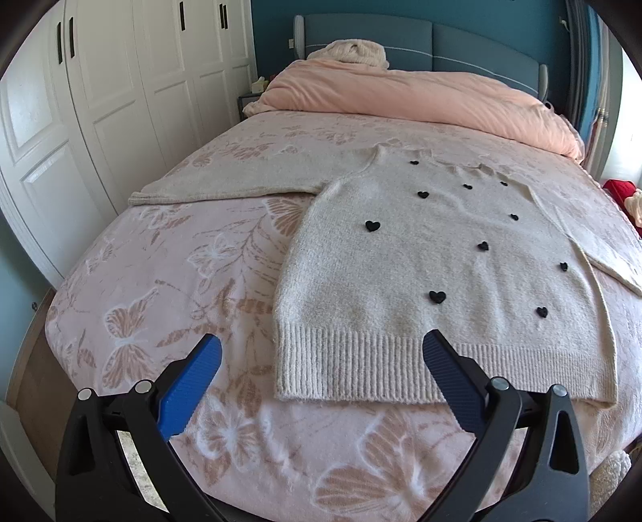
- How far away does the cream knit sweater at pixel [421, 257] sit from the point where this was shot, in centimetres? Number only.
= 28.2
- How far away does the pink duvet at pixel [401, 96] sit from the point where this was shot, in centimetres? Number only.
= 72.6
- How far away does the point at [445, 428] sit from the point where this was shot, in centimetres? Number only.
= 14.6
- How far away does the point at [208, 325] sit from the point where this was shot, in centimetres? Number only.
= 22.0
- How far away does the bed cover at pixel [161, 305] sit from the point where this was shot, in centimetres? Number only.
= 23.5
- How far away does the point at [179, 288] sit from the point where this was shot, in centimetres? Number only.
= 25.1
